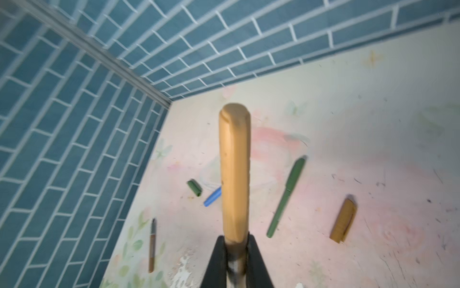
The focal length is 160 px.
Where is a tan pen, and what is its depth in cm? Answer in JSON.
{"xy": [154, 221], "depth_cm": 46.4}
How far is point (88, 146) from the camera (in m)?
0.52
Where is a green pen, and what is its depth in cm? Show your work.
Pixel: (296, 170)
Endpoints: (269, 237), (301, 157)
Span in the image = sqrt((301 - 269)^2 + (237 - 157)^2) = 86 px
True span: about 14.0 cm
Distance = focal length * true span / span in the image = 160 * 14.0 / 86 = 26.0 cm
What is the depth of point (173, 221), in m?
0.42
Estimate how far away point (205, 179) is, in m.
0.41
